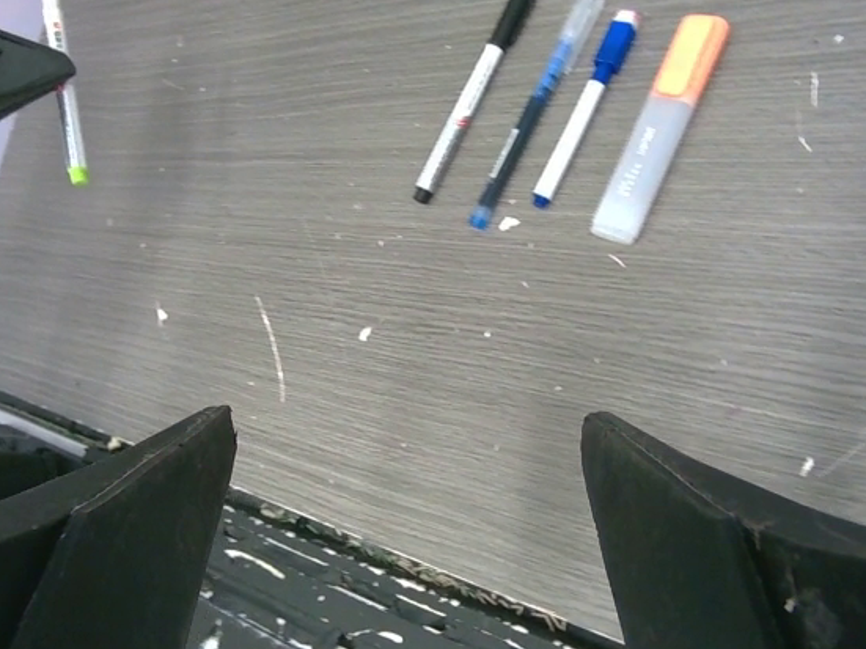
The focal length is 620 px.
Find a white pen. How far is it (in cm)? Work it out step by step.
Location: (620, 35)
Edge pixels: (536, 204), (632, 12)
Apparent span = √((632 - 536)² + (204 - 12)²) = 215 px
Physical span ≈ 11.0 cm
Depth = focal length × physical span / apparent span = 620 × 11.0 / 215 = 31.7 cm
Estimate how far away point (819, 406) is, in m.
0.26
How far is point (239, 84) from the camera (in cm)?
47.8
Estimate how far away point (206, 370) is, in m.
0.44
